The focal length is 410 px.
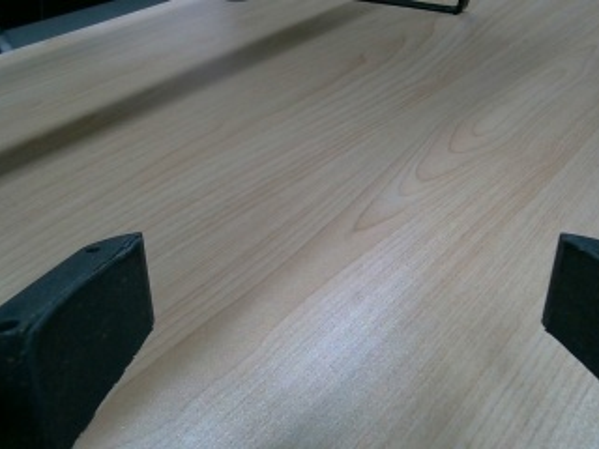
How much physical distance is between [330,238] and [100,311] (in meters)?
0.110

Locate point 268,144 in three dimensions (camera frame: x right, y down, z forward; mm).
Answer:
(-18, -46, 235)

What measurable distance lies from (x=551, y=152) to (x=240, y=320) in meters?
0.170

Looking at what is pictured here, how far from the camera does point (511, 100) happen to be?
240mm

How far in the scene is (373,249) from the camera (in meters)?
0.165

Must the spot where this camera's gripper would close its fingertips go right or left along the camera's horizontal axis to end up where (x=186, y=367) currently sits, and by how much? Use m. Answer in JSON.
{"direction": "left", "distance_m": 0.049}

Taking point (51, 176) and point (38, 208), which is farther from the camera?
point (51, 176)

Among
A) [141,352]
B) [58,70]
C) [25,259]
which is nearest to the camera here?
[141,352]

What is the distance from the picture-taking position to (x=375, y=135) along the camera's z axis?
229 mm

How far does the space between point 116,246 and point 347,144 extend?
160mm

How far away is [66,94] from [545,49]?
1.197 feet

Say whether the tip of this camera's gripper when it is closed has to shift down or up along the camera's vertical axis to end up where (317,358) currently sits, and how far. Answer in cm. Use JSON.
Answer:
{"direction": "down", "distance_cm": 3.6}

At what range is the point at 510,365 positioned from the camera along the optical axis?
0.404 ft

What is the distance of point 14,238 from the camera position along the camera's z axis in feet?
0.650

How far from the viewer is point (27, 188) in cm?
23.0

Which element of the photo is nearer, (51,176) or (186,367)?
(186,367)

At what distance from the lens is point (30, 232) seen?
0.200 m

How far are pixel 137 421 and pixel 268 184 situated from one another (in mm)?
120

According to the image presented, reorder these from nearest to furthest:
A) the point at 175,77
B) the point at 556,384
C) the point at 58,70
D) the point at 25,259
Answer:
1. the point at 556,384
2. the point at 25,259
3. the point at 175,77
4. the point at 58,70

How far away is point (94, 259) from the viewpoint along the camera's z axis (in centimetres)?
8.1

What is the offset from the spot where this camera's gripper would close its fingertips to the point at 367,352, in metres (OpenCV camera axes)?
(0.011, 0.034, 0.019)

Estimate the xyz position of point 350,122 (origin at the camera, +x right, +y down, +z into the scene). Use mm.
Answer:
(31, -61, 243)

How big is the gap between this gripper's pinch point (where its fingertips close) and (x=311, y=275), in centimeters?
4.8

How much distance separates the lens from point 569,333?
8.4cm

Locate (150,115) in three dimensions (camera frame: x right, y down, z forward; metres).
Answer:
(-0.102, -0.075, 0.281)

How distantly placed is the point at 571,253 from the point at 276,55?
0.994 feet

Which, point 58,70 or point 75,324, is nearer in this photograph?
point 75,324
